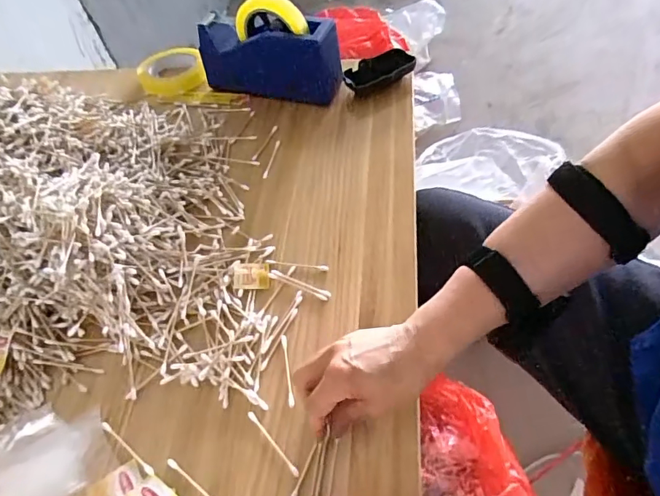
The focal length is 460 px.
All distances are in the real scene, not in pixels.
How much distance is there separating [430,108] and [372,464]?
1343 millimetres

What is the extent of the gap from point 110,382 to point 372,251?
12.47 inches

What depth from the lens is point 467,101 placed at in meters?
1.522

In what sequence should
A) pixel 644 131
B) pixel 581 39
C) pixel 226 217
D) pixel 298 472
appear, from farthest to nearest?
1. pixel 581 39
2. pixel 226 217
3. pixel 298 472
4. pixel 644 131

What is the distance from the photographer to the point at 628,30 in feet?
5.248

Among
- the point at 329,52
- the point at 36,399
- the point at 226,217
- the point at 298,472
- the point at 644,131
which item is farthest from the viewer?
the point at 329,52

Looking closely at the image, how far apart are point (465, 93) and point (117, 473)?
1.473 metres

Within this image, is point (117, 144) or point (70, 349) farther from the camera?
point (117, 144)

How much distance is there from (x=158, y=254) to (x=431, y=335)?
0.336 meters

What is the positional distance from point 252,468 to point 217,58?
1.987 ft

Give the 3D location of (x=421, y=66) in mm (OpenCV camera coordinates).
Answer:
(340, -667, 1697)

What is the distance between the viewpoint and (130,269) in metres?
0.506

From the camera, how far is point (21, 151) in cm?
63.3

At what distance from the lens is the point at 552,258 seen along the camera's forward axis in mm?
350

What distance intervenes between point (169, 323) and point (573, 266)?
0.397 m

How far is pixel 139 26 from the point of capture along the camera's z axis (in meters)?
1.531

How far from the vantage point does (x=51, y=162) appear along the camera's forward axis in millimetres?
632

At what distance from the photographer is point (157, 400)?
1.504 feet

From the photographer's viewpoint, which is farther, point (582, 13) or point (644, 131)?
point (582, 13)

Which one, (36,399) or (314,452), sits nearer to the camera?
(314,452)

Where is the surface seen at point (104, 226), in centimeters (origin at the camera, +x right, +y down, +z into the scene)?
(-24.6, -2.2, 50.4)

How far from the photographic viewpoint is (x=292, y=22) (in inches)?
26.95

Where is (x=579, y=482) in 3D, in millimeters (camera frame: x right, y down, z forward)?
(485, 456, 871)
